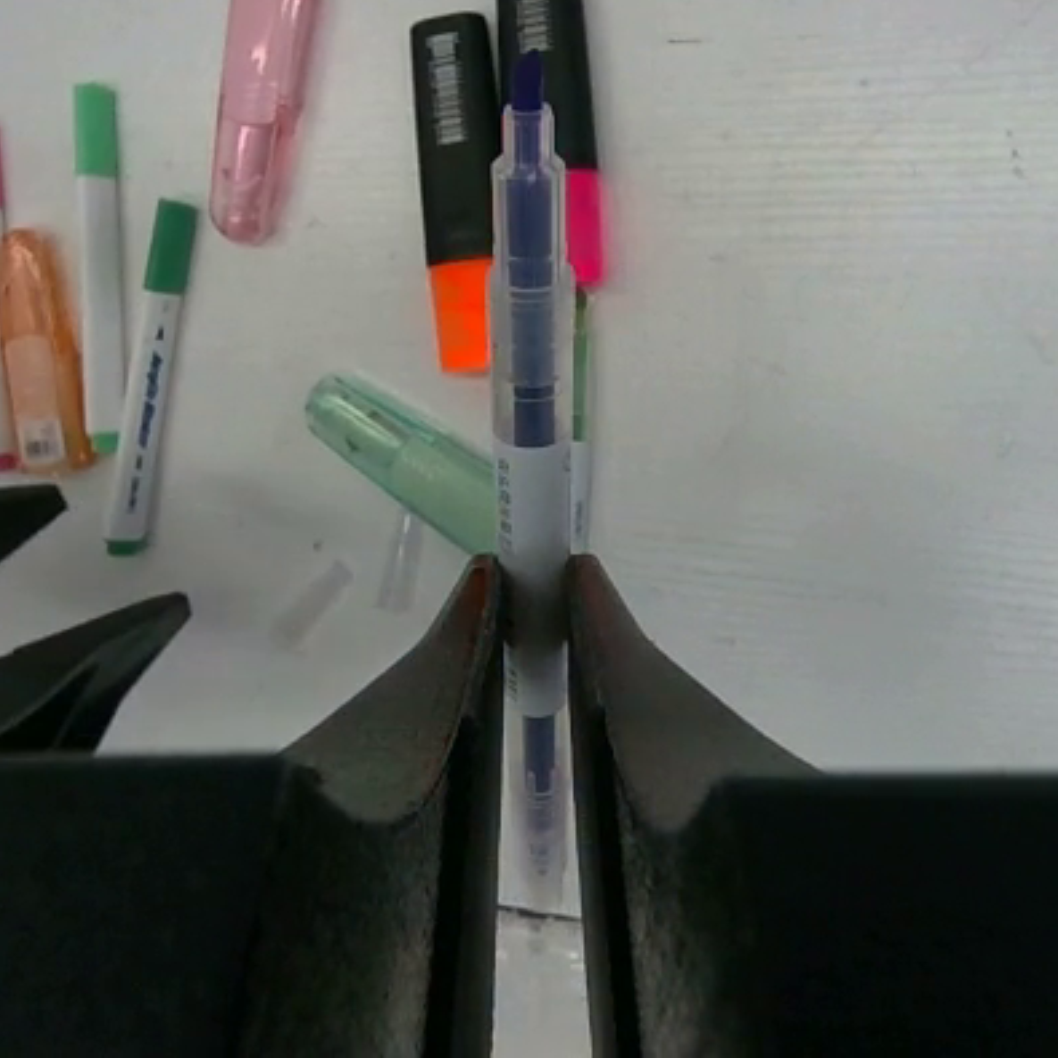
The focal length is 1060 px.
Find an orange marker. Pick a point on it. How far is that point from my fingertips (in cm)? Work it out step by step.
Where the fingertips would meet: pixel (538, 558), depth ~ 14.9 cm
Orange marker: pixel (36, 341), depth ~ 35.4 cm
Ahead = object depth - fingertip depth = 35.4 - 14.9 = 20.5 cm
Right of the fingertips ~ -17.2 cm
Down from the fingertips ~ -4.8 cm
Straight-line distance = sqrt(ahead**2 + right**2 + down**2) = sqrt(20.5**2 + (-17.2)**2 + (-4.8)**2) = 27.2 cm
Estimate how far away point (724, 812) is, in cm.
4.1
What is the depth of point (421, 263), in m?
0.329
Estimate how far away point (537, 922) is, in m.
0.337
